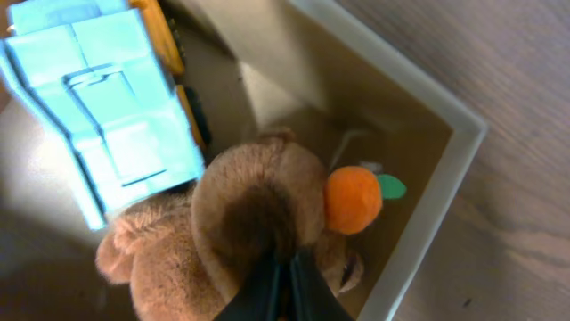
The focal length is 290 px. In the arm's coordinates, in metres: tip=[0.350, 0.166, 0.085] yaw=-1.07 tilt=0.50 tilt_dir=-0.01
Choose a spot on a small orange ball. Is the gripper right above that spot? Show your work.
Small orange ball: at (357, 215)
Going straight down, the gripper lands at: (245, 213)
Offset right in the image ≈ 0.022 m
Offset up in the image ≈ 0.018 m
Image right, in the arm's axes = (cos(yaw), sin(yaw)) = (cos(-1.07), sin(-1.07)) = (0.480, -0.877)
Image up, in the arm's axes = (-sin(yaw), cos(yaw)) = (0.877, 0.480)
Move = offset right × image right + offset up × image up = 0.022 × (0.480, -0.877) + 0.018 × (0.877, 0.480) = (0.026, -0.011) m
Target = tip + move = (0.350, 0.166) + (0.026, -0.011) = (0.376, 0.155) m
Length of the move = √(0.026² + (-0.011)²) = 0.028 m
Lined up (within 0.02 m)? 0.028 ≥ 0.02, so no
